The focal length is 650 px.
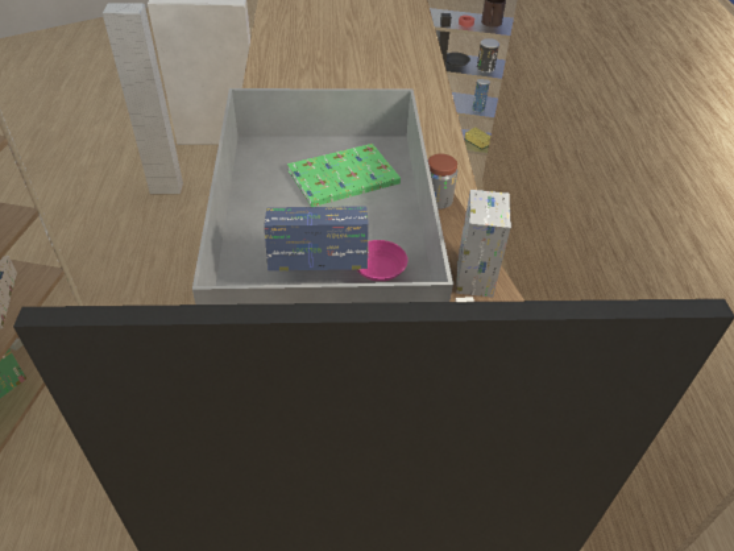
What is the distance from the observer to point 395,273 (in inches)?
46.20

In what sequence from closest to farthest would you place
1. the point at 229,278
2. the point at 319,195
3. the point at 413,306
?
1. the point at 413,306
2. the point at 229,278
3. the point at 319,195

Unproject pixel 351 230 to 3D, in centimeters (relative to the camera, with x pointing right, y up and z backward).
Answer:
(-2.6, 7.7, -108.7)

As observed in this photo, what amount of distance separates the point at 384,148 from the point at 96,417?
1029 mm

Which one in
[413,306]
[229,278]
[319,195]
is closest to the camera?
[413,306]

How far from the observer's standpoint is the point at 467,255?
1.09m

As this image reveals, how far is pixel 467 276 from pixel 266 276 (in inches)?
14.12

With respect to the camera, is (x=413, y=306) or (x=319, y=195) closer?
(x=413, y=306)

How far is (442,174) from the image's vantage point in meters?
1.26

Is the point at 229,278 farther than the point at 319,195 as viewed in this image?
No

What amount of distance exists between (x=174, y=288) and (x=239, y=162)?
0.92 m

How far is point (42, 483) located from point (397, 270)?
118.1 centimetres

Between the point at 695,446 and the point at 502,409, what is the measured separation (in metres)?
0.71

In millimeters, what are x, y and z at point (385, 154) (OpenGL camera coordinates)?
(42, 270, -1451)

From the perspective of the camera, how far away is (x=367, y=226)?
1.08 m

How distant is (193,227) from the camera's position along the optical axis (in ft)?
7.97

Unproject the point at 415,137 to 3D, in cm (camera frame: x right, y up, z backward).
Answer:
(10.2, 28.8, -135.3)

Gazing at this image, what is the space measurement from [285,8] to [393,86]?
551 millimetres

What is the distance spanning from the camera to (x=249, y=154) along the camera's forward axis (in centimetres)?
143.5

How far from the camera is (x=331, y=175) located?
1.36 meters

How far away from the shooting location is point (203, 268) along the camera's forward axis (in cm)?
104.3

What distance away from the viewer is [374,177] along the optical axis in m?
1.37

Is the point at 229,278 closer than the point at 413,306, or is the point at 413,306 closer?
the point at 413,306
